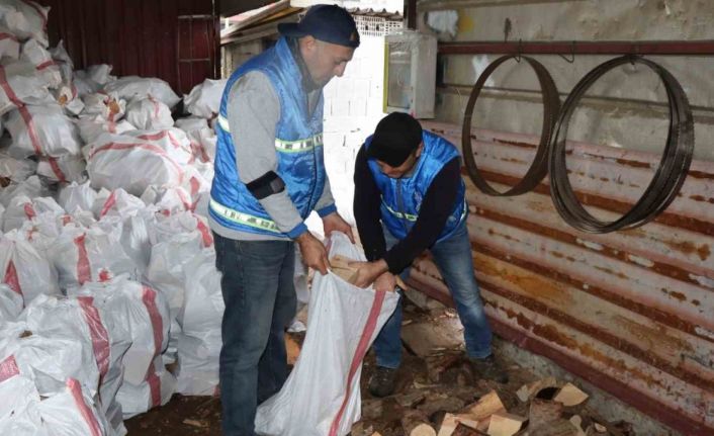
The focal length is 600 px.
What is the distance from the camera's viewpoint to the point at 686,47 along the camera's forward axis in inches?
94.3

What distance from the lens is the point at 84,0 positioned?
6.49m

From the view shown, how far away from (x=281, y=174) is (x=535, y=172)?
4.82ft

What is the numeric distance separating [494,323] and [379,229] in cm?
120

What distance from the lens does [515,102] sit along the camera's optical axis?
3301 millimetres

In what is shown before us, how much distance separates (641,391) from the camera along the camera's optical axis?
283 centimetres

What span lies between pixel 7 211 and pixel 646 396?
12.4 ft

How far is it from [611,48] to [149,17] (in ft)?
19.0

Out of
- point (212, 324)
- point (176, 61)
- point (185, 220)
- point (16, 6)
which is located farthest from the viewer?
point (176, 61)

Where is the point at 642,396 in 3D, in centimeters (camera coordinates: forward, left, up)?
(282, -134, -84)

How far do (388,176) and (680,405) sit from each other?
1.65 metres

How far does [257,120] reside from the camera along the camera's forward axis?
205 cm

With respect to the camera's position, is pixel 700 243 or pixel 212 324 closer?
pixel 700 243

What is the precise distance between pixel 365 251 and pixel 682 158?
1426 mm

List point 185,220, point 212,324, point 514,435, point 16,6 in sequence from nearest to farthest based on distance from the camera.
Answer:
point 514,435 < point 212,324 < point 185,220 < point 16,6

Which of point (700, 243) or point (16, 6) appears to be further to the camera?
point (16, 6)

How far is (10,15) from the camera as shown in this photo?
15.7 ft

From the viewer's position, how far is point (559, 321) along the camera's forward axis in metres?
3.20

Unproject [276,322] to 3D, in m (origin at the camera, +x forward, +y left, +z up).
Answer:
(2.76, 0.37, -0.48)

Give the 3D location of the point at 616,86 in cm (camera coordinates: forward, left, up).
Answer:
(275, -119, 60)

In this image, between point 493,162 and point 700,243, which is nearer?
point 700,243

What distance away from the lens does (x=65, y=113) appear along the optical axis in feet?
16.6

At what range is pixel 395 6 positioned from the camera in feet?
21.3
